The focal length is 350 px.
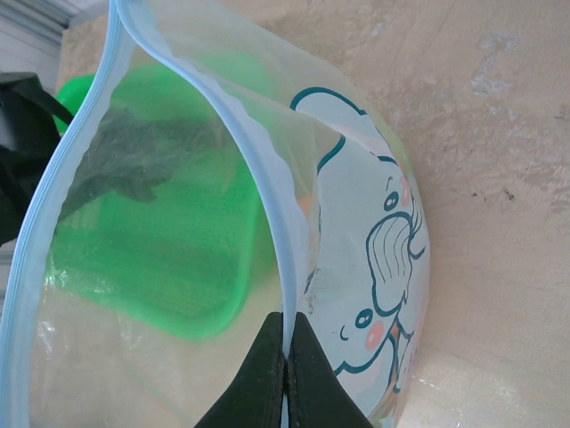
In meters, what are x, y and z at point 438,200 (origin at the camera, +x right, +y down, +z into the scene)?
(0.139, -0.010, 0.311)

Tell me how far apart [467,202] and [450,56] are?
136 mm

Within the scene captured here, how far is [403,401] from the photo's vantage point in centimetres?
29.5

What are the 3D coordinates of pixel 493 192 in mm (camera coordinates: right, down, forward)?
(176, -16, 291)

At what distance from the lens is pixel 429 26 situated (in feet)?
1.091

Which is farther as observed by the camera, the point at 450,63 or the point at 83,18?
the point at 83,18

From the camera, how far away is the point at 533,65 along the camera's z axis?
0.941ft

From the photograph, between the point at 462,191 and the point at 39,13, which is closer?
the point at 462,191

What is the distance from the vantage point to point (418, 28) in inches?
13.29

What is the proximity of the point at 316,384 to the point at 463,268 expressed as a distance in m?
0.278

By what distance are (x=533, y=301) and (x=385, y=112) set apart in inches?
8.10

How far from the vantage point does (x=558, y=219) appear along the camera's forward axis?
26.7 centimetres

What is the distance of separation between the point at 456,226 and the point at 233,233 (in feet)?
0.637

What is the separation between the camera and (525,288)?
0.273 m

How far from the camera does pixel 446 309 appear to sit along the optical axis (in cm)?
29.9

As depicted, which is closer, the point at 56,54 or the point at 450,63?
the point at 450,63

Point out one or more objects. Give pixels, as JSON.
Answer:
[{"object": "pale blue zipper", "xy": [53, 195]}]

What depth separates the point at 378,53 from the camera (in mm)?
355
